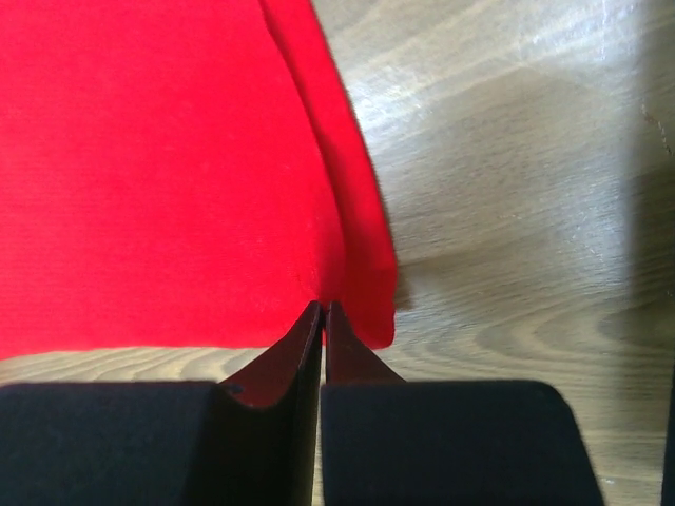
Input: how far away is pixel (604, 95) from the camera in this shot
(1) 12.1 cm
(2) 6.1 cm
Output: (1)
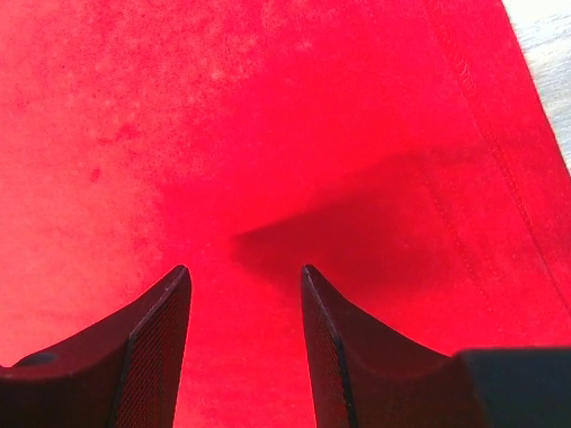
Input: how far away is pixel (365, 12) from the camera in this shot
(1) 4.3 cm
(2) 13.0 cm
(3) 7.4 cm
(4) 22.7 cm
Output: (2)
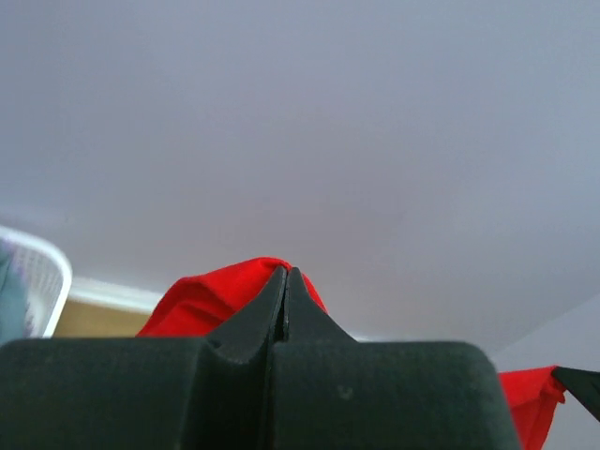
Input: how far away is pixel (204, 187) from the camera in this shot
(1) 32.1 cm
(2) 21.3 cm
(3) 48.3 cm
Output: (3)
